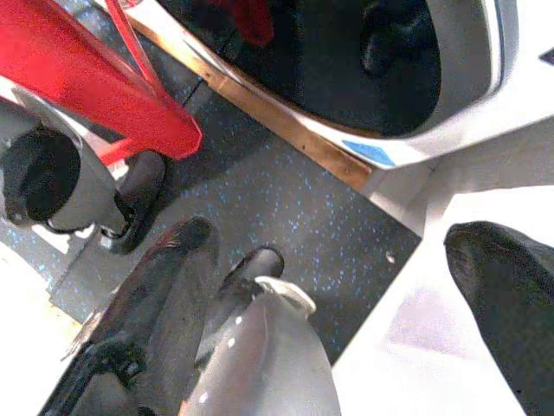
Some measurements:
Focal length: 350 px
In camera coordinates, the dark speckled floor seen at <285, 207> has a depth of 24.7 in.
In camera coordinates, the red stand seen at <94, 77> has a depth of 14.7 in.
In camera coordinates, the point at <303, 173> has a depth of 24.7 in.
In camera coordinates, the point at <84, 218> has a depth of 15.3 in.
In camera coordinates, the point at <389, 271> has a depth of 24.6 in.
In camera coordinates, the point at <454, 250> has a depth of 3.8 in.
